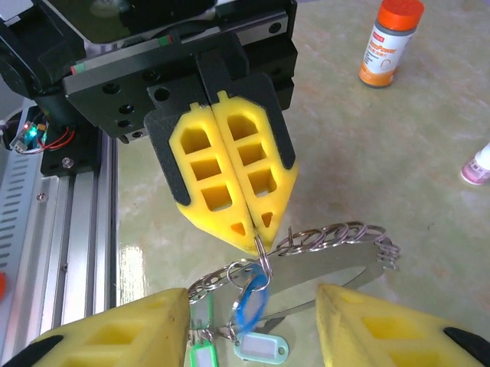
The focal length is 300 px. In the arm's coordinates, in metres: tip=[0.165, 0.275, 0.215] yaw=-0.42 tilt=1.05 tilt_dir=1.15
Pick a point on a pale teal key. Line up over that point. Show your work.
Pale teal key: pixel (260, 348)
Where the gripper would land: (253, 360)
Offset right in the image ≈ 0.007 m
Offset up in the image ≈ 0.009 m
Image right, in the arm's axes = (cos(yaw), sin(yaw)) = (cos(-0.42), sin(-0.42)) = (0.913, -0.408)
Image up, in the arm's axes = (-sin(yaw), cos(yaw)) = (0.408, 0.913)
Move = offset right · image right + offset up · image up = 0.007 · (0.913, -0.408) + 0.009 · (0.408, 0.913) = (0.010, 0.005) m
Goal = tip + move = (0.165, 0.275) + (0.010, 0.005) = (0.175, 0.280) m
Length of the move = √(0.010² + 0.005²) = 0.011 m
Lined up already (within 0.02 m)? 0.011 < 0.02, so yes
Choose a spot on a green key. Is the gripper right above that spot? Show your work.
Green key: pixel (200, 355)
Where the gripper would land: (253, 360)
Offset right in the image ≈ -0.045 m
Offset up in the image ≈ 0.004 m
Image right, in the arm's axes = (cos(yaw), sin(yaw)) = (cos(-0.42), sin(-0.42)) = (0.913, -0.408)
Image up, in the arm's axes = (-sin(yaw), cos(yaw)) = (0.408, 0.913)
Move = offset right · image right + offset up · image up = -0.045 · (0.913, -0.408) + 0.004 · (0.408, 0.913) = (-0.039, 0.022) m
Goal = tip + move = (0.165, 0.275) + (-0.039, 0.022) = (0.126, 0.297) m
Length of the move = √((-0.039)² + 0.022²) = 0.045 m
Lined up (within 0.02 m)? 0.045 ≥ 0.02, so no
